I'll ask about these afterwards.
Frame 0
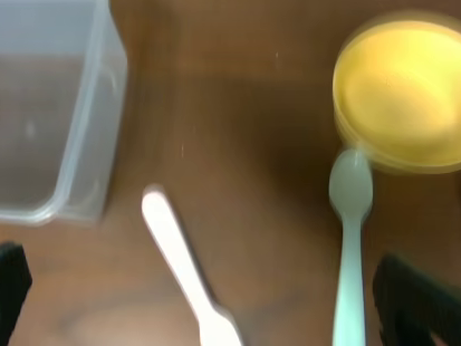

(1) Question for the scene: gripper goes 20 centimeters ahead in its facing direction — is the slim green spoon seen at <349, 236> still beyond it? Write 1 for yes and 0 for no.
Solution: 0
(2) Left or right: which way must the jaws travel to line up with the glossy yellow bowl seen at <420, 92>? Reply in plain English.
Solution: The answer is right.
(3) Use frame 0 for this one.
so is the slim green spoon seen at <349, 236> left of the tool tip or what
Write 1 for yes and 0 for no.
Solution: 0
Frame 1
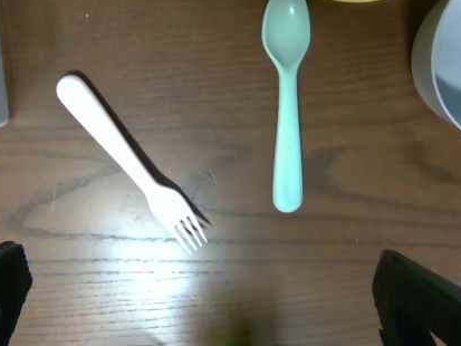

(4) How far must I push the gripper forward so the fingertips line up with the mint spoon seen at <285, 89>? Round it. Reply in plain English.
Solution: 18 centimeters from the fingertips.
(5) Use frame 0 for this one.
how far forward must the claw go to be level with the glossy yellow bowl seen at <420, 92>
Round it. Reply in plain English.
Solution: 23 centimeters from the fingertips.
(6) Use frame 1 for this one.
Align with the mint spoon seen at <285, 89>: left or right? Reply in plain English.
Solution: Should be right.
